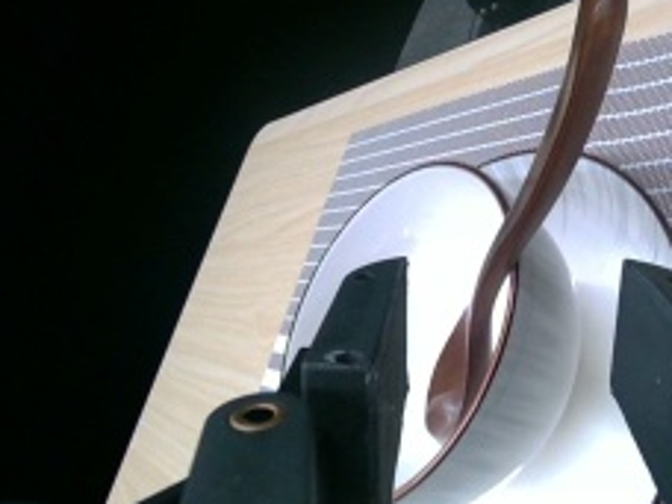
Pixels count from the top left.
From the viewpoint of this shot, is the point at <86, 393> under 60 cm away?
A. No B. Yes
A.
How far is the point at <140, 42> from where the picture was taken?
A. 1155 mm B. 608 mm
A.
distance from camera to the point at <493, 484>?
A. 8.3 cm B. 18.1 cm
B.
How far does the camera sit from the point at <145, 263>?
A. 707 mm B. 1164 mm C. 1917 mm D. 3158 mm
B.
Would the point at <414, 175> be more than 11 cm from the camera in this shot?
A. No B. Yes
B.
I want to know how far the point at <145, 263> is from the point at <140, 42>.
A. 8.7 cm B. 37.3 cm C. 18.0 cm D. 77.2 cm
B.
